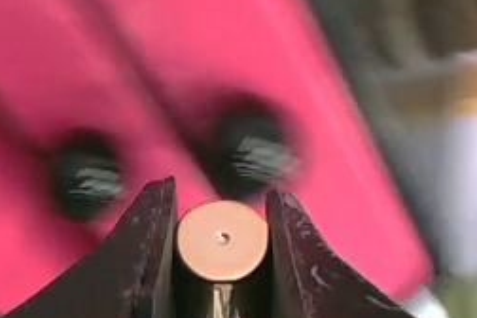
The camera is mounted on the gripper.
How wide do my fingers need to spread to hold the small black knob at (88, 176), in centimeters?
The small black knob at (88, 176): about 2.0 cm.

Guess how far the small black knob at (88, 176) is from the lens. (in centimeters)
Around 21.8 cm.

